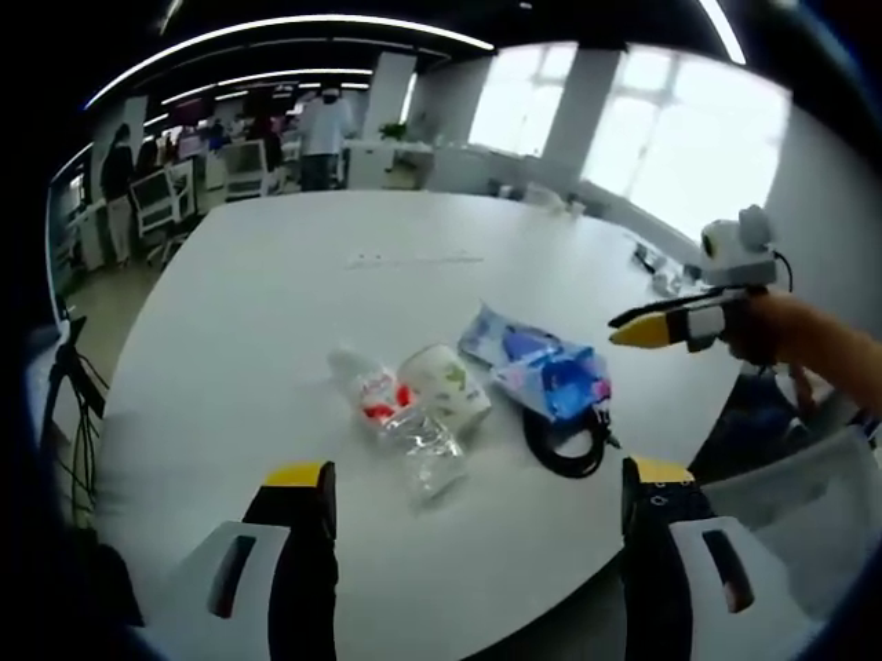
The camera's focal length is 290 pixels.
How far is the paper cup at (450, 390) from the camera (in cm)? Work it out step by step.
Actual span ≈ 8.5 cm
Endpoints: (417, 354), (478, 421)
Span in pixels = √((478 − 417)² + (421 − 354)²) = 91 px
Distance from the camera = focal length × actual span ÷ span in pixels = 290 × 8.5 ÷ 91 = 27.1 cm
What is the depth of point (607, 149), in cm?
212.1
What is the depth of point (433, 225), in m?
0.743
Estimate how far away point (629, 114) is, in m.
1.791
